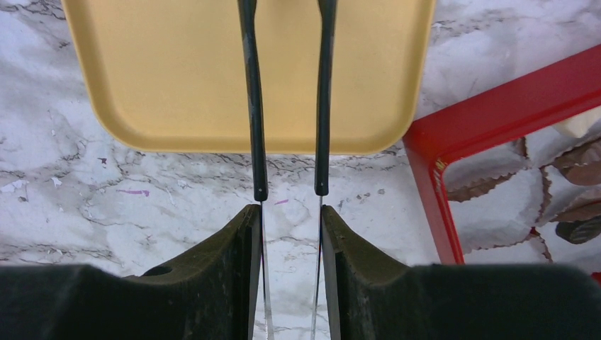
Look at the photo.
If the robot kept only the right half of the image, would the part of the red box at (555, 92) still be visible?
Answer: yes
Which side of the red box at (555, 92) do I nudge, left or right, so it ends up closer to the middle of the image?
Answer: right
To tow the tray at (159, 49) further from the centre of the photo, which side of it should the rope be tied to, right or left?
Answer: left
